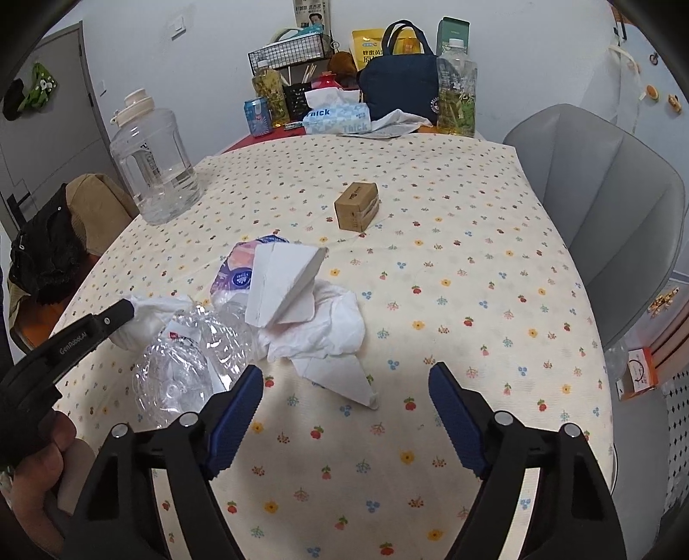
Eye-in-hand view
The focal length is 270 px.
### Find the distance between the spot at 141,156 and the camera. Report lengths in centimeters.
approx. 26.1 cm

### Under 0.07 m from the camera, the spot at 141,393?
no

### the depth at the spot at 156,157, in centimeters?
approx. 27.9 cm

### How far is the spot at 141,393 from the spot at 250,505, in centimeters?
approx. 9.7 cm

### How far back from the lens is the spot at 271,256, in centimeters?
approx. 14.3 cm

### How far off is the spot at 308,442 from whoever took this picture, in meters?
approx. 0.134 m

